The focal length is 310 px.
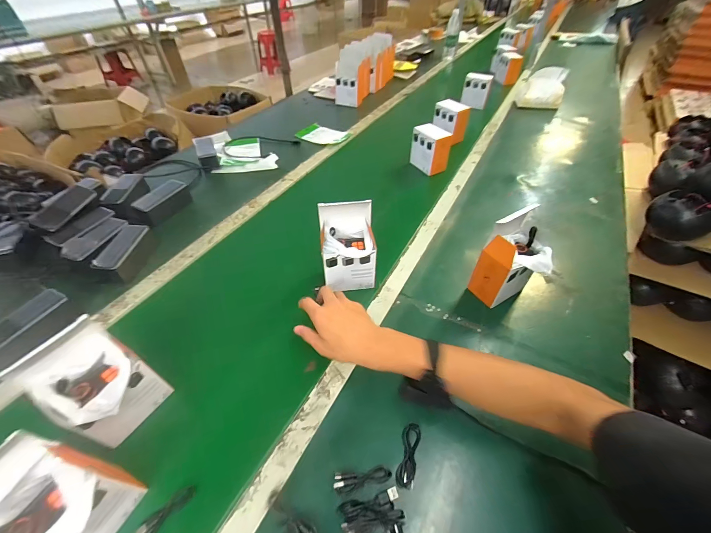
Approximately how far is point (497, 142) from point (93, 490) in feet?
4.039

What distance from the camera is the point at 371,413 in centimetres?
46.1

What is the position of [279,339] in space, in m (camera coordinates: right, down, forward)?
(-0.144, 0.139, 0.590)

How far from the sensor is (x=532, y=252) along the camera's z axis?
1.826 feet

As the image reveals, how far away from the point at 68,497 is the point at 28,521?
5.4 cm

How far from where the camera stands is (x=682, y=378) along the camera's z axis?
2.541 feet

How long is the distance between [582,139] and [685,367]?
29.40 inches

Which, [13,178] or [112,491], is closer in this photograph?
[112,491]

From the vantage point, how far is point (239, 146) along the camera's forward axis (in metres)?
1.008

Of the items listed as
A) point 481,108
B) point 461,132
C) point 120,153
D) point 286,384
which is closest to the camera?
point 286,384

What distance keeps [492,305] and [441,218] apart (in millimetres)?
280

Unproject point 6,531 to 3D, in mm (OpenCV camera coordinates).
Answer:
(-326, 248, 288)

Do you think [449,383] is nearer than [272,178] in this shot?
Yes

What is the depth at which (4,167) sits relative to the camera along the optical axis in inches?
54.90

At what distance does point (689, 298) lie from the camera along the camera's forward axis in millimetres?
794

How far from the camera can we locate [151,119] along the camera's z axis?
1.776 m

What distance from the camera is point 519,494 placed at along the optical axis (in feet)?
1.344

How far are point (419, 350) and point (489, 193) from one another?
1.963 feet

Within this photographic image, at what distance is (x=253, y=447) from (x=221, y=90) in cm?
227.7

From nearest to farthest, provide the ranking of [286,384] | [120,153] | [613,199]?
[286,384]
[613,199]
[120,153]

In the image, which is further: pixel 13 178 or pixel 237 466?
pixel 13 178

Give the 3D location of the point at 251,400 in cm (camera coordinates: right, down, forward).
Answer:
(-18.5, 23.9, 54.9)

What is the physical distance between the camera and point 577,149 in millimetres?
1060
